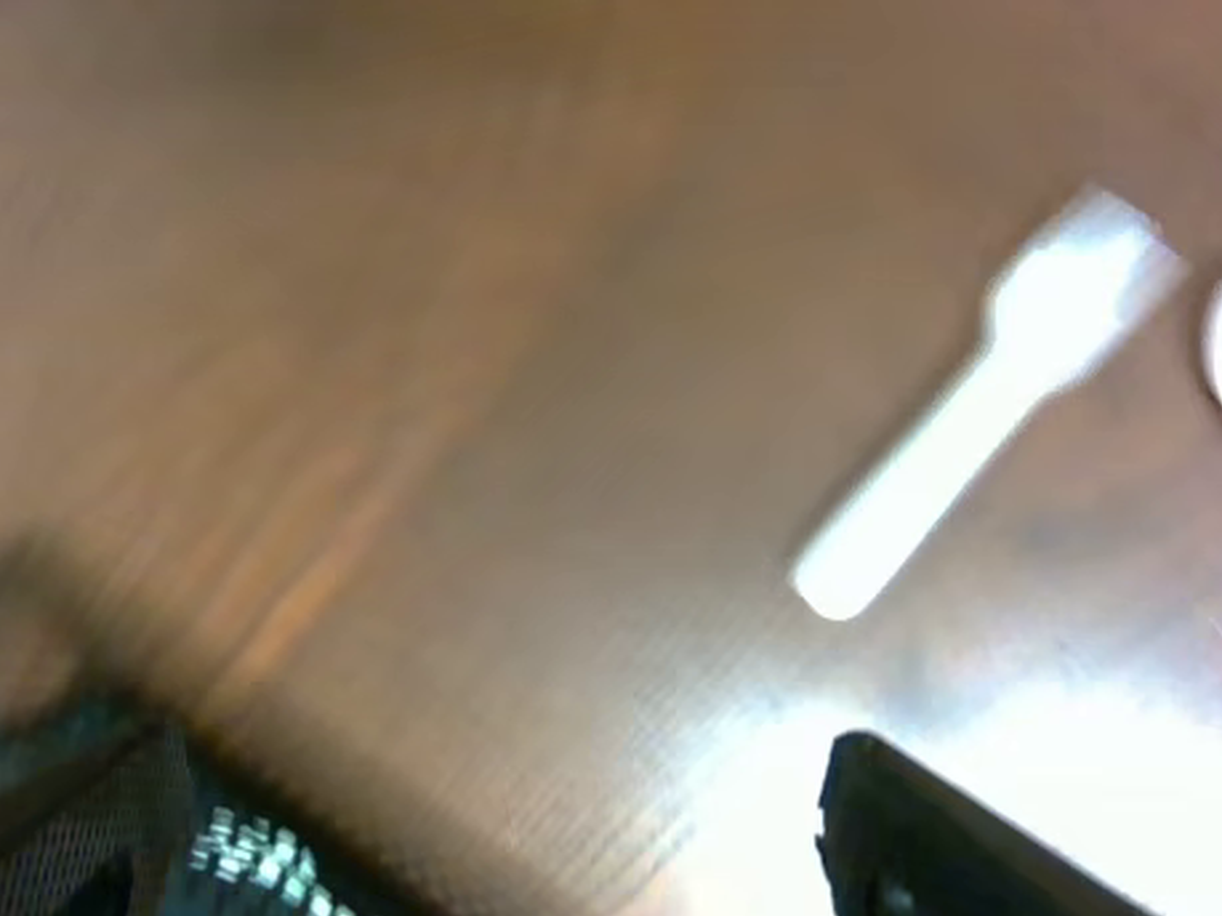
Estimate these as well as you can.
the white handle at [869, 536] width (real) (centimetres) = 2.8
